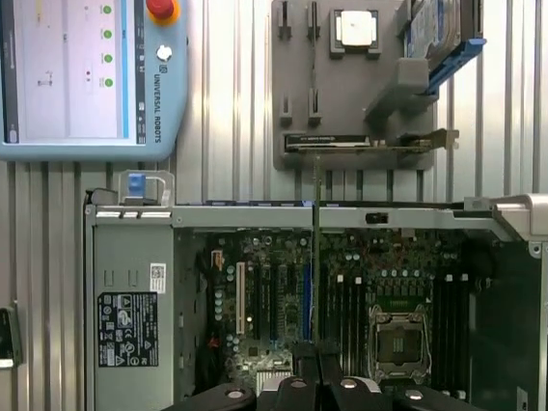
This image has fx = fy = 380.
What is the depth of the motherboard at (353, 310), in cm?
47.7
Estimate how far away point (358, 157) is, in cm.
48.4
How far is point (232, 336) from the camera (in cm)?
46.4
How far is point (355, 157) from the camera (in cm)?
48.4
